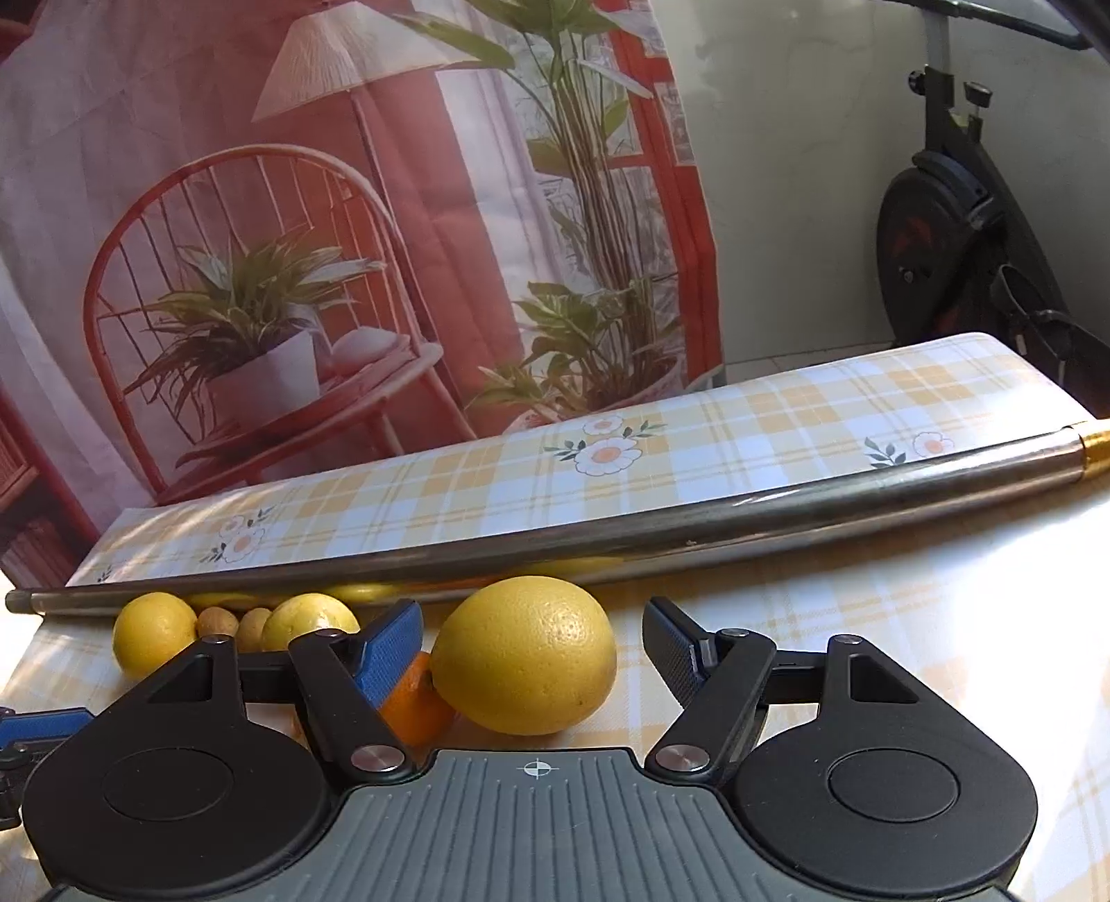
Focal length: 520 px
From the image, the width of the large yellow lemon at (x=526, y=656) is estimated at 6.0 centimeters.
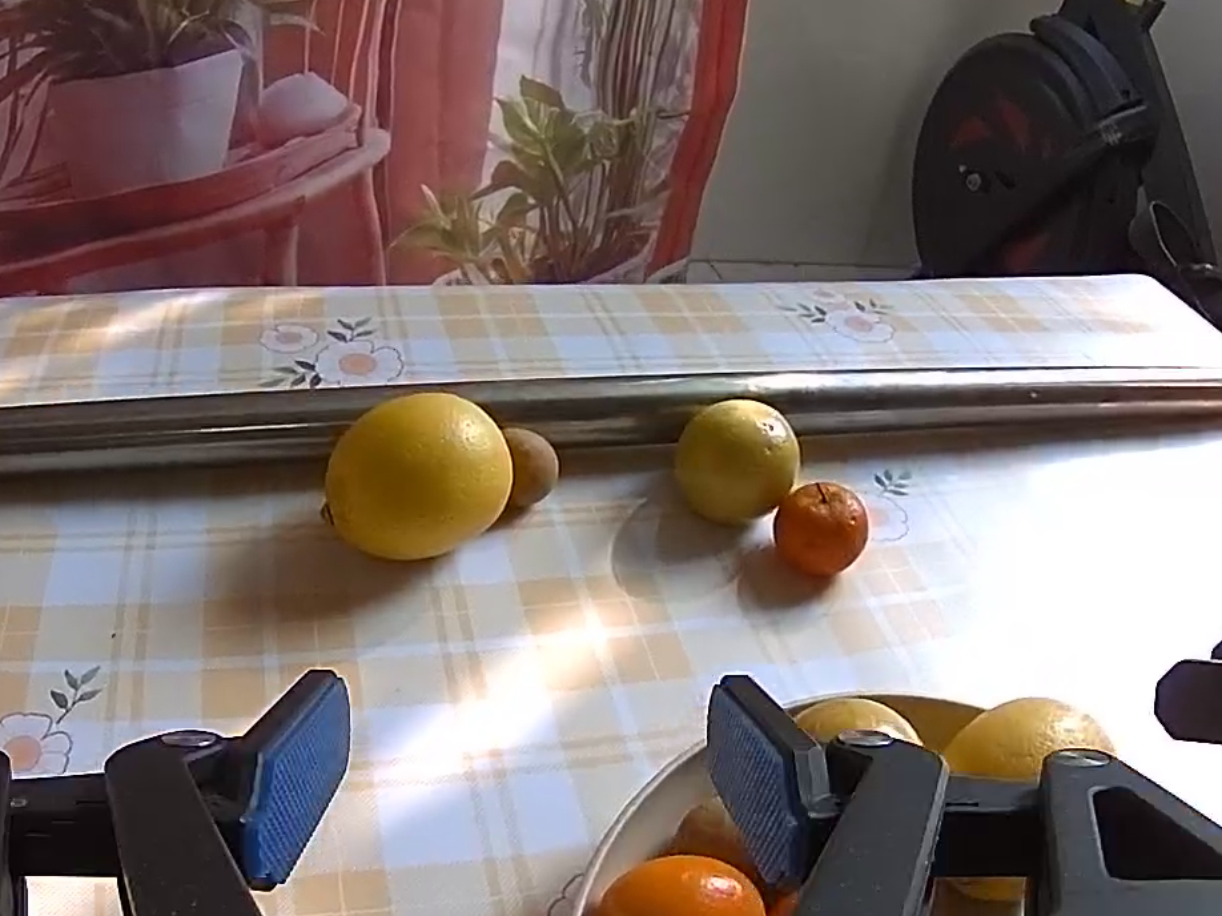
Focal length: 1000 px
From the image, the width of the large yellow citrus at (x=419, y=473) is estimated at 6.2 centimeters.
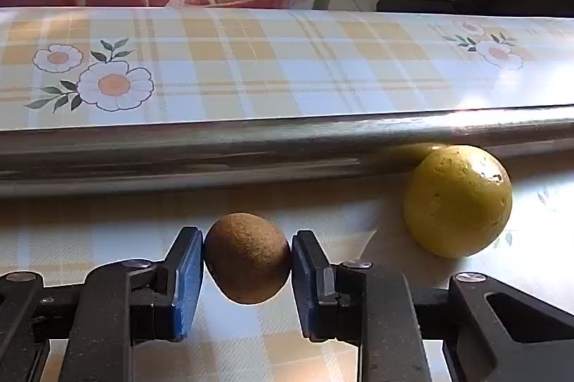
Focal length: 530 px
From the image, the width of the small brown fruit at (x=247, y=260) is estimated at 2.4 centimeters.
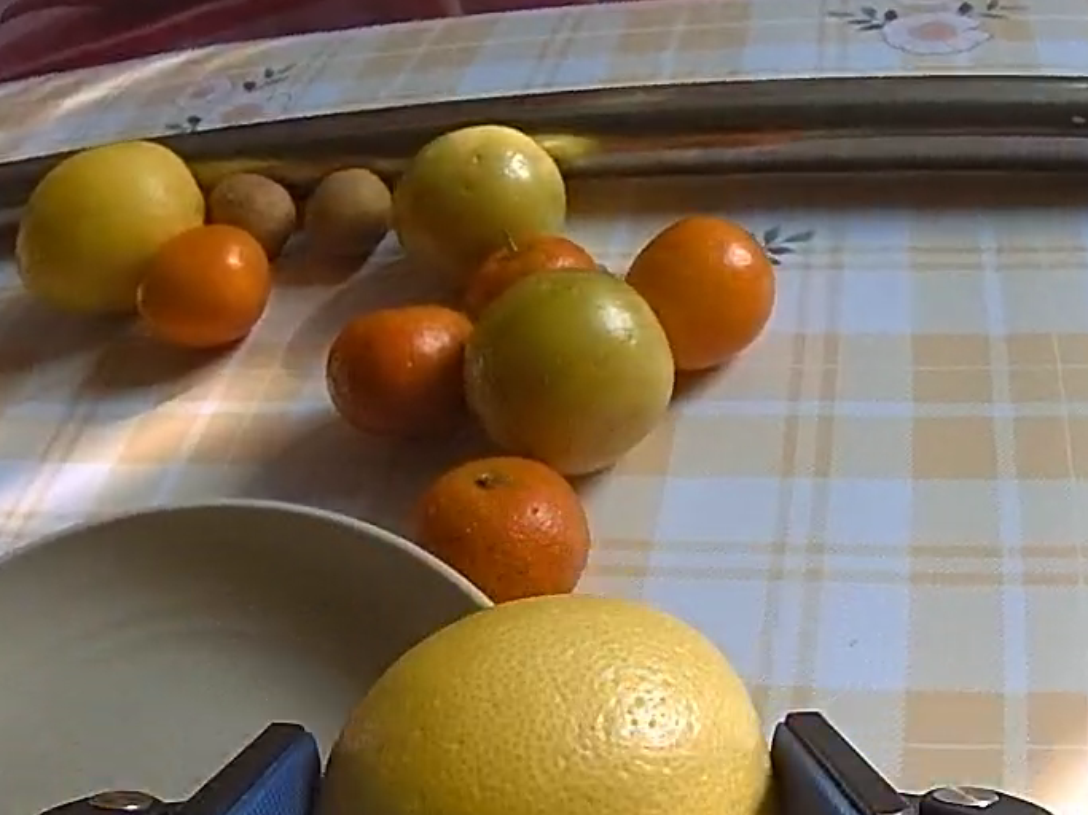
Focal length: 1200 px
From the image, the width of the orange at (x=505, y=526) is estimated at 3.5 centimeters.
